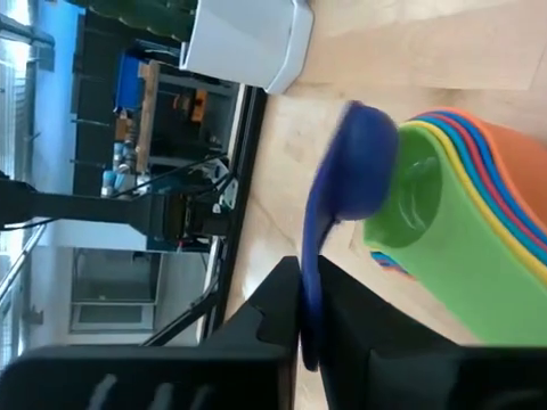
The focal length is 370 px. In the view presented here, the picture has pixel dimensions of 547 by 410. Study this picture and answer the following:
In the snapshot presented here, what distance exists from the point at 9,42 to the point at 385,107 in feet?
15.795

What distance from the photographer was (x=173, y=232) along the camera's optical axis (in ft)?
1.928

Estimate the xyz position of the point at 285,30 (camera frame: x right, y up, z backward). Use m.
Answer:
(0.014, 0.207, -0.439)

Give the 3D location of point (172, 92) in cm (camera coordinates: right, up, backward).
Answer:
(-97.7, 108.4, -355.7)

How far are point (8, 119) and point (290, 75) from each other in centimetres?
456.2

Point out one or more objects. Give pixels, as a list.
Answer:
- dark blue cup [359, 160]

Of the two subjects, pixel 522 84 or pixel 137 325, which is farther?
pixel 137 325

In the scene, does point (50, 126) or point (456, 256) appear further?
point (50, 126)

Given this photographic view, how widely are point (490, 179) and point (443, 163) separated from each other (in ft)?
0.061

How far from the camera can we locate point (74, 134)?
3.965 meters

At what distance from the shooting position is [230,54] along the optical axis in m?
0.432

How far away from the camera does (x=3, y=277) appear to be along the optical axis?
4.242m

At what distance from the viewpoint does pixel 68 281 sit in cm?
463.8

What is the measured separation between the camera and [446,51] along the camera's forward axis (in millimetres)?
251

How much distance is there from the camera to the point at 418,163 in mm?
168

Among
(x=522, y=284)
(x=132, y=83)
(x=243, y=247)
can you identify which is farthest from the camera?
(x=132, y=83)

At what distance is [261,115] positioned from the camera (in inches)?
23.09

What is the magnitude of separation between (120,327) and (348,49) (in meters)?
5.243
